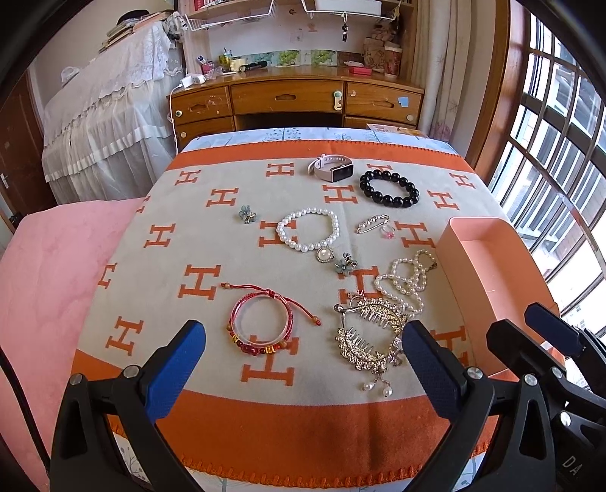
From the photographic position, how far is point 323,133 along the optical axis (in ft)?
1.542

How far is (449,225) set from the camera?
0.727 feet

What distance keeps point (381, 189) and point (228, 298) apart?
0.266m

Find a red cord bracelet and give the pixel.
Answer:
[260,327]

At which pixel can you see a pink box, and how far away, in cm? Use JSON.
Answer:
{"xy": [488, 272], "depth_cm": 23.0}

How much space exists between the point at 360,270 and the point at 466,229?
0.521 ft

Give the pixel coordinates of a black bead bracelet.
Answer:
[390, 188]

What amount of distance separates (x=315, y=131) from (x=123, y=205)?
2.050 feet

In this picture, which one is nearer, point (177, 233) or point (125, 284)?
point (125, 284)

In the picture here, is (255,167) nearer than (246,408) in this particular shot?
No

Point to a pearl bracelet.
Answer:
(309, 235)

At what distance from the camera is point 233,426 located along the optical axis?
152mm

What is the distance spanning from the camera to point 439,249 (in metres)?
0.245

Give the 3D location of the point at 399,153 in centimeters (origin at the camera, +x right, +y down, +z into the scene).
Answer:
(19.9, -20.9, 40.9)

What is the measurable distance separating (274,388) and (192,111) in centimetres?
117.3

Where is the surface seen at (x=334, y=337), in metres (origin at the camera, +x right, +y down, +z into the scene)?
(0.030, 0.074, 0.201)

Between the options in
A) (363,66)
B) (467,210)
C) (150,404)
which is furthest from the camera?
(363,66)

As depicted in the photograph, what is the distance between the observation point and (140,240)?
11.27 inches

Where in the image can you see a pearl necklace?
(407, 276)

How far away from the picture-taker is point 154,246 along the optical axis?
27.8 centimetres

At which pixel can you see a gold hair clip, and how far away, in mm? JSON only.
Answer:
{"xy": [372, 335], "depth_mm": 200}

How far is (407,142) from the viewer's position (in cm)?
45.0

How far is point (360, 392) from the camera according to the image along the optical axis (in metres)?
0.169
